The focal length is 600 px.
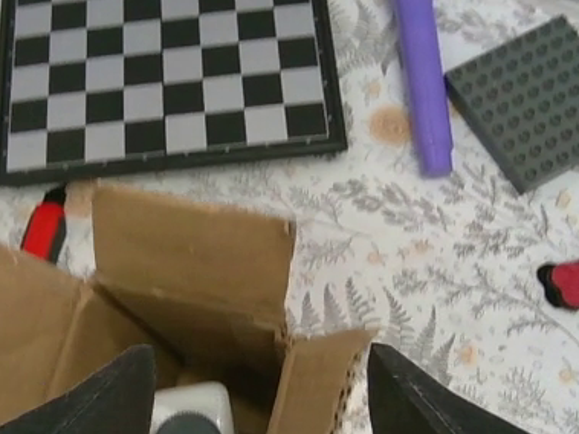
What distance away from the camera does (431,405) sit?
10.0cm

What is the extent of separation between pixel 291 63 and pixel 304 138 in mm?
78

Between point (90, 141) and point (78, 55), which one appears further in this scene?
point (78, 55)

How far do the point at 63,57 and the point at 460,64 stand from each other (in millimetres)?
365

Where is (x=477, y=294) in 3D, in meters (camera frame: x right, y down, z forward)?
(0.154, 0.064, 0.494)

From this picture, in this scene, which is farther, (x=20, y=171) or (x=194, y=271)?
(x=20, y=171)

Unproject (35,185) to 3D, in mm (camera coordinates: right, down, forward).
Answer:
(-231, -28, 542)

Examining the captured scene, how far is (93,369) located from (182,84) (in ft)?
1.068

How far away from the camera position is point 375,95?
1.873 feet

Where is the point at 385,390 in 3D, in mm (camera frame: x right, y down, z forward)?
(21, 38, 128)

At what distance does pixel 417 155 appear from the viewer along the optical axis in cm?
54.5

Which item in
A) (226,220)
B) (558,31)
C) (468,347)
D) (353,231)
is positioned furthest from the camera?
(558,31)

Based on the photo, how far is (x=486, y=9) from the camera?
0.608m

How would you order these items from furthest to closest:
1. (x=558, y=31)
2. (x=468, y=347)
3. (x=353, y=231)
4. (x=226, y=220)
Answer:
(x=558, y=31) > (x=353, y=231) > (x=468, y=347) > (x=226, y=220)

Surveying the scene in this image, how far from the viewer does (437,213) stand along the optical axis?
1.716ft

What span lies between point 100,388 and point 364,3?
569mm

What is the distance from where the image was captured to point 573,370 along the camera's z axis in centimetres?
46.8

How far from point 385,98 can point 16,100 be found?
13.40 inches

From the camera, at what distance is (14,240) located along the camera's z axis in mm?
522

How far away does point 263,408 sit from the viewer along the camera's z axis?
45.1cm

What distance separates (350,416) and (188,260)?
253 millimetres

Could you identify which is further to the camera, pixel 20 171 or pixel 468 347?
pixel 20 171

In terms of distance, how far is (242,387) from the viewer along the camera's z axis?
17.98 inches
